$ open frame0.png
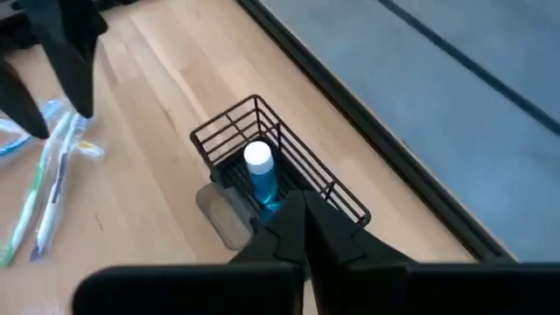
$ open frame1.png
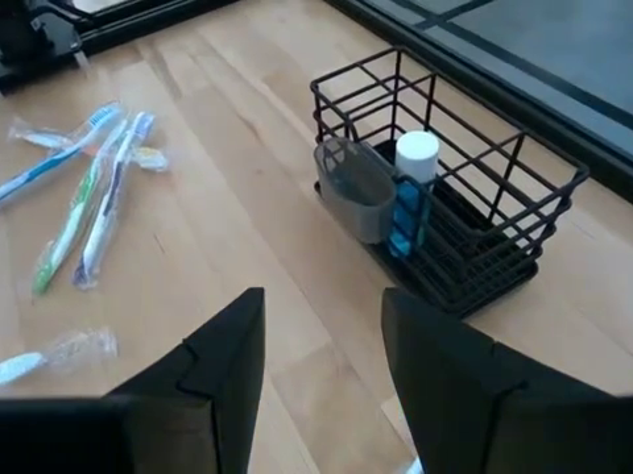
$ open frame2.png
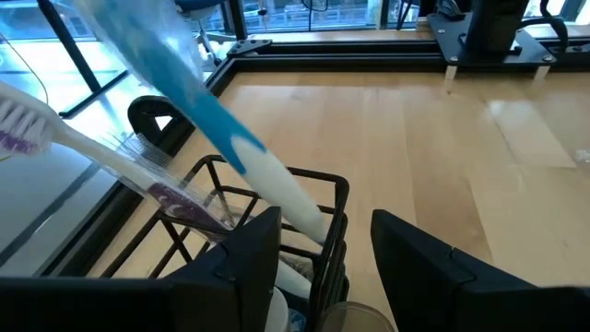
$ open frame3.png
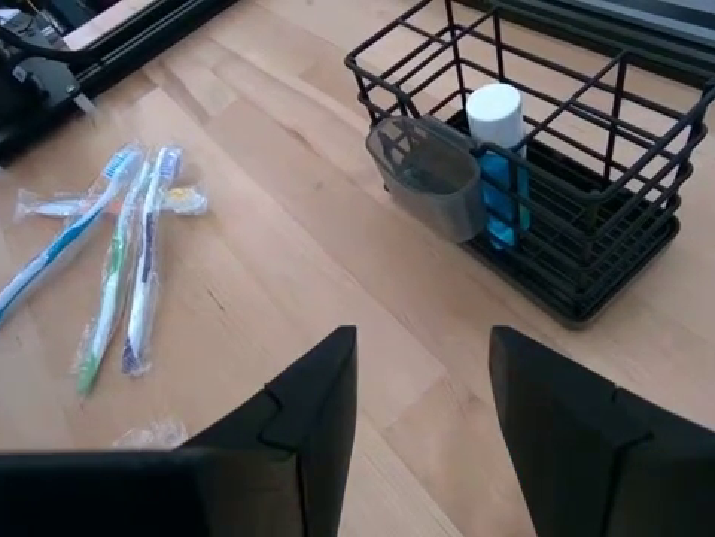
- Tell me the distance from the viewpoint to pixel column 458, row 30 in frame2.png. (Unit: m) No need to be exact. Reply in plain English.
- The estimated depth of pixel column 458, row 30 in frame2.png from the camera is 0.40 m.
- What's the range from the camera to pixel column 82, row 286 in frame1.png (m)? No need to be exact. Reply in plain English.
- Pixel column 82, row 286 in frame1.png sits 0.31 m from the camera.
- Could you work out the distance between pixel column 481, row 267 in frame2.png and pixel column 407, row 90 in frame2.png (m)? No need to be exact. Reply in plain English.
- The direct distance between pixel column 481, row 267 in frame2.png and pixel column 407, row 90 in frame2.png works out to 0.28 m.
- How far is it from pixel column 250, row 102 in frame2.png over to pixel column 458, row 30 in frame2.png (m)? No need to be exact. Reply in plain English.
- The vector from pixel column 250, row 102 in frame2.png to pixel column 458, row 30 in frame2.png has a length of 0.30 m.
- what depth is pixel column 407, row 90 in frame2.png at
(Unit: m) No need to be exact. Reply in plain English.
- From where the picture was taken, pixel column 407, row 90 in frame2.png is about 0.31 m away.
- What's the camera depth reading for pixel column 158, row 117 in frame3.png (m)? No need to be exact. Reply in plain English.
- By my estimate, pixel column 158, row 117 in frame3.png is 0.46 m from the camera.
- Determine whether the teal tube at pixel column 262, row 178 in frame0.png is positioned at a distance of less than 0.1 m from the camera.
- no
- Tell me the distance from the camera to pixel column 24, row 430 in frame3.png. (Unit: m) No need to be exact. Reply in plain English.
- The picture puts pixel column 24, row 430 in frame3.png at a depth of 0.31 m.
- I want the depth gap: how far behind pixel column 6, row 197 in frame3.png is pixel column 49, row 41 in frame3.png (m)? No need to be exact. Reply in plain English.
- Behind pixel column 6, row 197 in frame3.png, at a greater camera distance, sits pixel column 49, row 41 in frame3.png, by 0.11 m.
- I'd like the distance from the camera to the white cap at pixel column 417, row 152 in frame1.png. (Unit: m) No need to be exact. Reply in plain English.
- The camera depth at the white cap at pixel column 417, row 152 in frame1.png is 0.23 m.
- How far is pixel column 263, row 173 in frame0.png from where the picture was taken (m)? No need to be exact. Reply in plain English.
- The picture puts pixel column 263, row 173 in frame0.png at a depth of 0.25 m.
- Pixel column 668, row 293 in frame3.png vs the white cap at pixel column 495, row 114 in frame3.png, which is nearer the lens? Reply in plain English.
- Depth-wise, of pixel column 668, row 293 in frame3.png and the white cap at pixel column 495, row 114 in frame3.png, the nearer is the white cap at pixel column 495, row 114 in frame3.png.
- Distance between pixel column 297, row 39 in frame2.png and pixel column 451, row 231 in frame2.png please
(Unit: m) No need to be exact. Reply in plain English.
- Between pixel column 297, row 39 in frame2.png and pixel column 451, row 231 in frame2.png, the distance is 0.34 m.
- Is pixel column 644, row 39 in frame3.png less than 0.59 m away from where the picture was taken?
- yes
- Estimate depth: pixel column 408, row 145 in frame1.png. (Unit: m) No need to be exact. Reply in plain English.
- From the lens, pixel column 408, row 145 in frame1.png is about 0.23 m away.
